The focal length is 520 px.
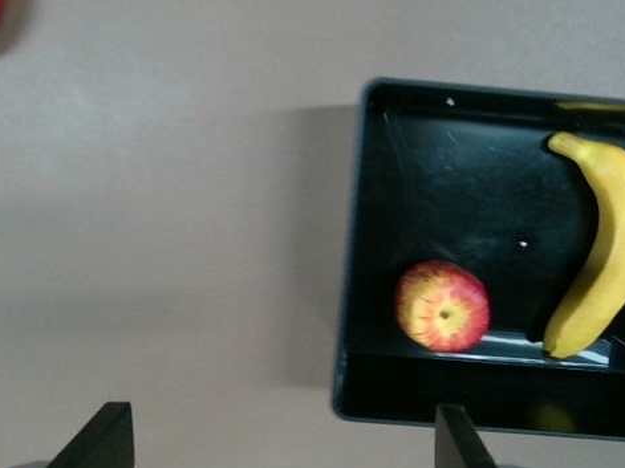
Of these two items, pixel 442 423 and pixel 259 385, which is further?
pixel 259 385

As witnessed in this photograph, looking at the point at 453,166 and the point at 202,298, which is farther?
the point at 202,298

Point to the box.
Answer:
(352, 245)

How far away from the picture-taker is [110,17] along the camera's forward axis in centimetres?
41.7

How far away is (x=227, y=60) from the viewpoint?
0.422 m

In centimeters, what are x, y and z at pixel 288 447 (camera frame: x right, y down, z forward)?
(-2.3, 20.5, 49.0)

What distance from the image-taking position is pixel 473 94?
34.0 cm

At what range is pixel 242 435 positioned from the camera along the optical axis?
489 mm

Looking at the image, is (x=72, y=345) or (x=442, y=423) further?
(x=72, y=345)

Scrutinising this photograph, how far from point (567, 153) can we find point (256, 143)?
25.5 centimetres

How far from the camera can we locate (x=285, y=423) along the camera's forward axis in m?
0.485

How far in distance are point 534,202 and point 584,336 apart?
0.119m

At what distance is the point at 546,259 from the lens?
44.7 cm

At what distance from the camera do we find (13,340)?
1.556 ft

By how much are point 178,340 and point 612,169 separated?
39.5 cm

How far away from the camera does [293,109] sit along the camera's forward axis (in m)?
0.429

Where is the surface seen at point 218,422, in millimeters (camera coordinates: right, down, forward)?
(-89, 179, 487)

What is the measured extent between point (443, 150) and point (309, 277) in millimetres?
159
